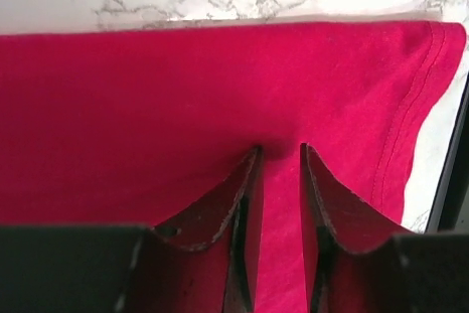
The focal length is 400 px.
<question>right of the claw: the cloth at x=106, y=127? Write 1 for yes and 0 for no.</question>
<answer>0</answer>
